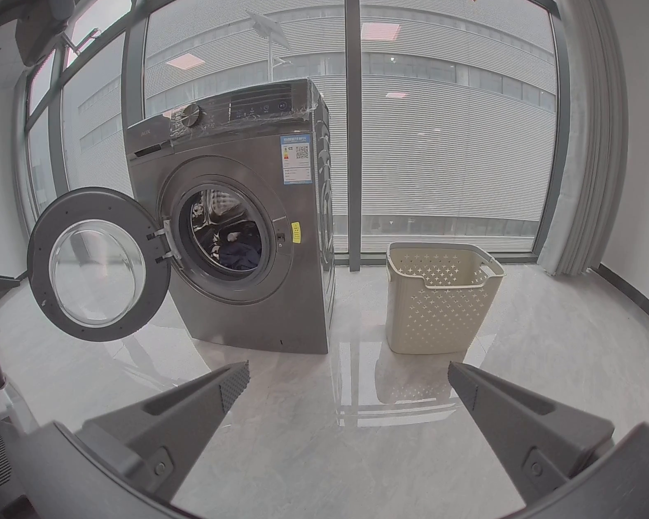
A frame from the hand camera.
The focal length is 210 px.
Is point <337, 103> less than 45 cm away from where the picture was taken? Yes or no? Answer: No
When you look at this picture and think about how far things are from the camera, which would you say is nearer, point <366, 345> or point <437, 141>? Reply in plain English. Answer: Point <366, 345> is closer.
Quick one: depth of point <363, 170>? No need to be exact. Reply in plain English. Answer: Around 111 cm.
I want to know how far point <146, 258> is from the camera. No need to be exact. Reply in plain English. Answer: Roughly 55 cm from the viewpoint.
